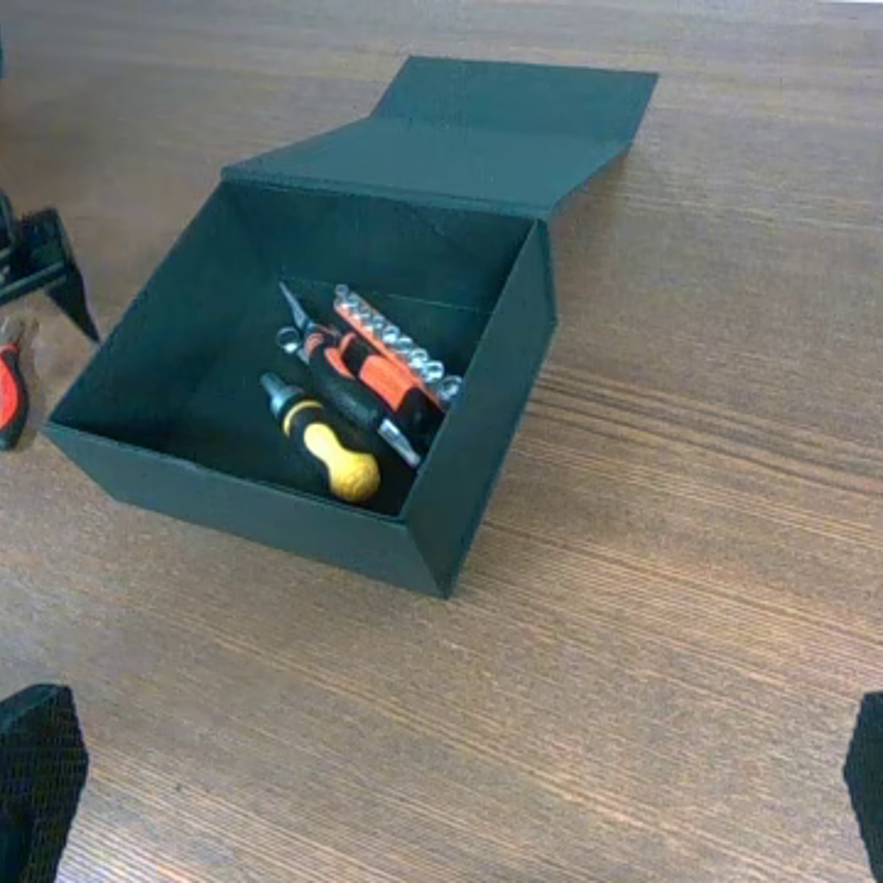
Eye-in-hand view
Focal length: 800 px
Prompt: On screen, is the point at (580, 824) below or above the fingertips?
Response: below

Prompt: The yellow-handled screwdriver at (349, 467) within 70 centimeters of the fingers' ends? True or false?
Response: true

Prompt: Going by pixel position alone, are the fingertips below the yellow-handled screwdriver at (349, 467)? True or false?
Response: true

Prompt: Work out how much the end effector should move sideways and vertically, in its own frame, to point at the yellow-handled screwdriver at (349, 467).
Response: left: 5.9 centimeters, then down: 10.7 centimeters

